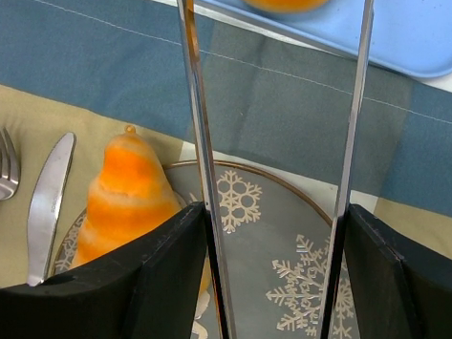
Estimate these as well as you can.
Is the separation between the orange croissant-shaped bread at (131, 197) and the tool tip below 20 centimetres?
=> yep
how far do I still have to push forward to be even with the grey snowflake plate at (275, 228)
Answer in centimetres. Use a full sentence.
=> Looking down the gripper's axis, the fingertips are behind the grey snowflake plate at (275, 228) by 4.7 centimetres.
